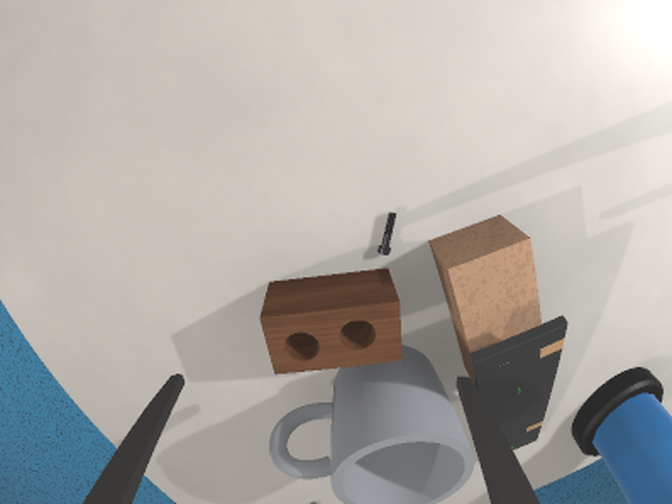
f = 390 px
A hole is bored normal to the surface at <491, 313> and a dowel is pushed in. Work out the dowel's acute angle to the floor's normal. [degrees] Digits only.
0
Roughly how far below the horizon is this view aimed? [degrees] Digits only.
67
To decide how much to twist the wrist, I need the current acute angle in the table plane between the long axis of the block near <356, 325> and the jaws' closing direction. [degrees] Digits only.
5
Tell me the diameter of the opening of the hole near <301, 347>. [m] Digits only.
0.016
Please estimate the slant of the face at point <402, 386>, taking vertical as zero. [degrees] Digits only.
3
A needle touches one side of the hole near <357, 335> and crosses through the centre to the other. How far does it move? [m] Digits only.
0.016
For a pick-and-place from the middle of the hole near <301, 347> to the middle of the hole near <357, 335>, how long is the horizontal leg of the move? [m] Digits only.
0.026
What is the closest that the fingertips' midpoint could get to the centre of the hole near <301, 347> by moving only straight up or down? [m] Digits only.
0.013
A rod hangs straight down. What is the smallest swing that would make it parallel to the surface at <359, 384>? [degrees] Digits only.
4
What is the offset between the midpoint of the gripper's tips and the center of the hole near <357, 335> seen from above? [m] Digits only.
0.019
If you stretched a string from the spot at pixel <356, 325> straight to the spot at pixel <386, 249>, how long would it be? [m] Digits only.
0.041
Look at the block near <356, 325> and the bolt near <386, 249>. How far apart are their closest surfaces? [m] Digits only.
0.009
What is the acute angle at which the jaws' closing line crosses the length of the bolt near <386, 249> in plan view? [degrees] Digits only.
79
